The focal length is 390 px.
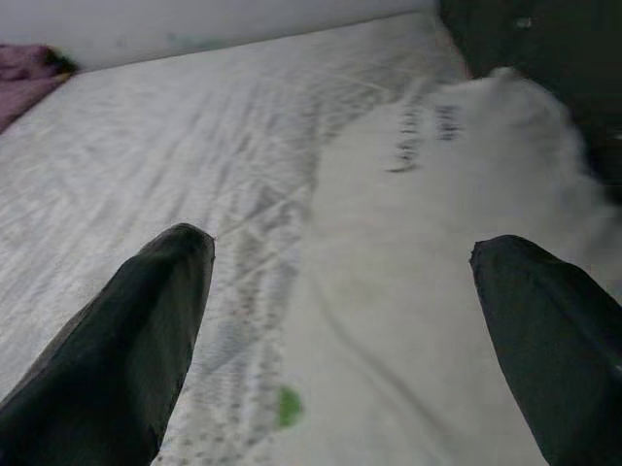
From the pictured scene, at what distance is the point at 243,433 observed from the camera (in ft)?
1.349

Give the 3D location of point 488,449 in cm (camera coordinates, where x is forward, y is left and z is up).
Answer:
(22.0, -9.8, -12.3)

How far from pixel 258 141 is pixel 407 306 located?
613 mm

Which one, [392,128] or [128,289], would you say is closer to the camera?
[128,289]

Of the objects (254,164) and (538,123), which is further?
(254,164)

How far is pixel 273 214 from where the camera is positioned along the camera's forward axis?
0.652 meters

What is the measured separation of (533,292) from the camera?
78 mm

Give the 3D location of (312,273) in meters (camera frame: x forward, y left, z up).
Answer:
(0.336, 0.000, -0.038)

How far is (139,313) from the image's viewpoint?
64 mm

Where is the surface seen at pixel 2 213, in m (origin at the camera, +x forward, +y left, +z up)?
(0.821, 0.648, 0.032)

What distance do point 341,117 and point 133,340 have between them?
0.815 m

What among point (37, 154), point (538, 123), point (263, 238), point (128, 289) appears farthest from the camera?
point (37, 154)

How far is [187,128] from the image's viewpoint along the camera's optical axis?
0.928 m

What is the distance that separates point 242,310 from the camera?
0.524 meters

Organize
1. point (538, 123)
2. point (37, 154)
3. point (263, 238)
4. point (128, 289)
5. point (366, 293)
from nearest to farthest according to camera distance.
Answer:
point (128, 289) → point (366, 293) → point (538, 123) → point (263, 238) → point (37, 154)

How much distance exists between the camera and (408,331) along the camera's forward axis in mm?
281

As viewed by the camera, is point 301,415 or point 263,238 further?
point 263,238

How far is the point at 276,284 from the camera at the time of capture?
54.5cm

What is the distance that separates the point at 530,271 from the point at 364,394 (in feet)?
0.723

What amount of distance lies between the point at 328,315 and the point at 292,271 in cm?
25.6

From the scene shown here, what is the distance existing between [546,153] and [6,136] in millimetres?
1338

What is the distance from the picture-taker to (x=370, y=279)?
32.5 centimetres

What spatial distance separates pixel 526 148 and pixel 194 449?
45.2 cm
